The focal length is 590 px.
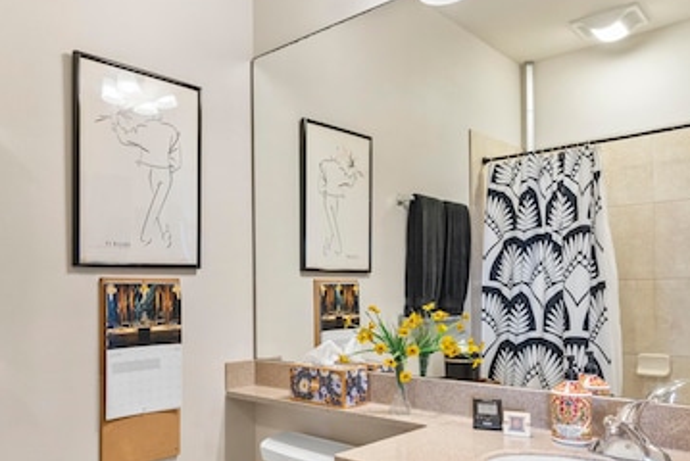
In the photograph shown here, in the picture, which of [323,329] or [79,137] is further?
[323,329]

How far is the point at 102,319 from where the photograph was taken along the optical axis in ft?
5.80

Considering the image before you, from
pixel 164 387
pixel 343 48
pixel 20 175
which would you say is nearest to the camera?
pixel 20 175

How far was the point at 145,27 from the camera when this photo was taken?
6.62 feet

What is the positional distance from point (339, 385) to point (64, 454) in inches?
35.6

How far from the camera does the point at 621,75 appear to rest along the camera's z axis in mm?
1732

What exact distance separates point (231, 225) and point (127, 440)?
2.91 ft

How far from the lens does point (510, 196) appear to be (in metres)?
1.90

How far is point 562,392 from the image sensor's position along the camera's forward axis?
1.65 m

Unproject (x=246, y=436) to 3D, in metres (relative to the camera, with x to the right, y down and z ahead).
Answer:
(-0.39, 0.82, 2.25)

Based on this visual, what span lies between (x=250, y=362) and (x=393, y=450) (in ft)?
3.10

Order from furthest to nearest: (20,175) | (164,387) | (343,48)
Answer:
(343,48), (164,387), (20,175)

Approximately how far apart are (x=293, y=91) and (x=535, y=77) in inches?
35.5

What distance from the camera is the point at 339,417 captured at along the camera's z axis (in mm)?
2023

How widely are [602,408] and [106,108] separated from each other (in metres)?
1.67

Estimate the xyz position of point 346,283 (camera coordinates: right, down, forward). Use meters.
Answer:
(0.00, 0.20, 2.23)

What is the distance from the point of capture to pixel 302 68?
236cm

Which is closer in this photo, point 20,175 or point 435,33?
point 20,175

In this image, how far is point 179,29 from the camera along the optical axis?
2.14 meters

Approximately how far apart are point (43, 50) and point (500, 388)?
169cm

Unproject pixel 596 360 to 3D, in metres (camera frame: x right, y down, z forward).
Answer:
(0.66, 0.36, 1.70)

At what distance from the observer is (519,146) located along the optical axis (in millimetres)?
1883

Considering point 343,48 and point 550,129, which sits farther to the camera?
point 343,48
